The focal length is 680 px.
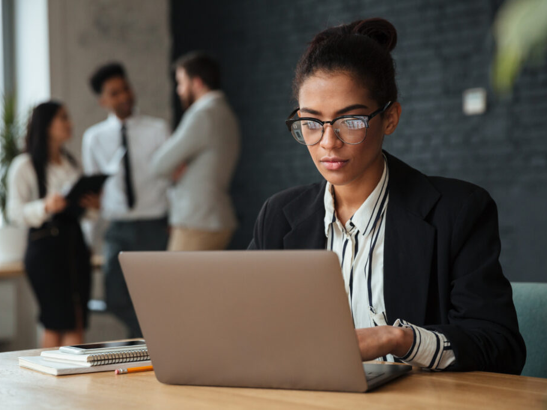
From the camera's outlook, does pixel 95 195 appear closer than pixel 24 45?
Yes

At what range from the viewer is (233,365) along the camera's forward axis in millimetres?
962

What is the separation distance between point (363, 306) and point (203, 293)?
0.53m

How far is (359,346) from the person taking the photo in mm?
997

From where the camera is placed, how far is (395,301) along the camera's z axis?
132 cm

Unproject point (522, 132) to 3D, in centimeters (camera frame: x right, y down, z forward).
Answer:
(145, -42, 399)

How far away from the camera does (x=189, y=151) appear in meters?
3.46

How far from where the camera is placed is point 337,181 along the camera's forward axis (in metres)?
1.39

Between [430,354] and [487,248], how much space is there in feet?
0.95

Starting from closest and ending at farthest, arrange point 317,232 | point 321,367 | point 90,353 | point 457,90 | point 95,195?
point 321,367 < point 90,353 < point 317,232 < point 95,195 < point 457,90

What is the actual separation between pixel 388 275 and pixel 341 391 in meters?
0.44

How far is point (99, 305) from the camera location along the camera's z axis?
4.50 metres

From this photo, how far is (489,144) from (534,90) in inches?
15.9

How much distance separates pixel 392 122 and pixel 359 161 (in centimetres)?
15

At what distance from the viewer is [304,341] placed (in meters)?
0.90

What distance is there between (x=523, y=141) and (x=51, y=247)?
8.78 feet

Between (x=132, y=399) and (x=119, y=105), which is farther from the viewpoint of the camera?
(x=119, y=105)

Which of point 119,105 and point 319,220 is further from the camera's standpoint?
point 119,105

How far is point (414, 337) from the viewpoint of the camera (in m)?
1.06

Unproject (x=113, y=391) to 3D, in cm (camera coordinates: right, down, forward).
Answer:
(-23, 27, 99)

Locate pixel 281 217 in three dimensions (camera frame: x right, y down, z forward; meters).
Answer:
(0.02, 0.03, 1.54)

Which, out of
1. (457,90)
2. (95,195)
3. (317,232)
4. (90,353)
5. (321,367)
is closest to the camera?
(321,367)

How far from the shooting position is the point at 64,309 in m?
3.34
